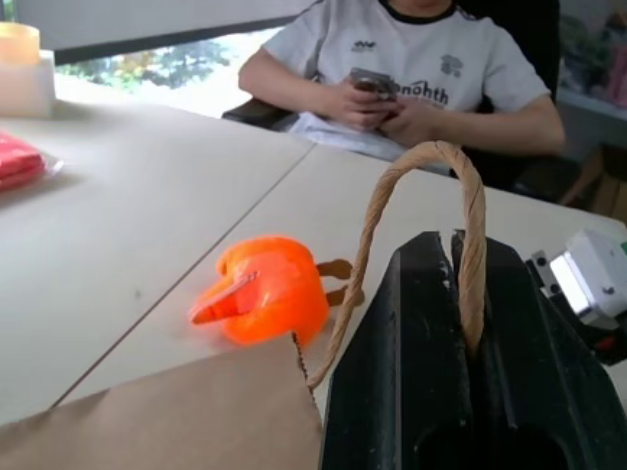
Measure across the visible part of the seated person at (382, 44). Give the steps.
Actual span: about 47.3 cm
Endpoints: (249, 94), (470, 13)
Apparent span = sqrt((470 - 249)^2 + (94 - 13)^2) = 235 px
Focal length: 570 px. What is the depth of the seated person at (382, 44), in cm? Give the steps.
Depth = focal length * actual span / apparent span = 570 * 47.3 / 235 = 114.7 cm
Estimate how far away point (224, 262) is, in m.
0.42
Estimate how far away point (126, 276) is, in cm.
42.6
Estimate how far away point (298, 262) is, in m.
0.40
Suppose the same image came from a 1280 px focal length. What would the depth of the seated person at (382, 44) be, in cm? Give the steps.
Depth = focal length * actual span / apparent span = 1280 * 47.3 / 235 = 257.6 cm
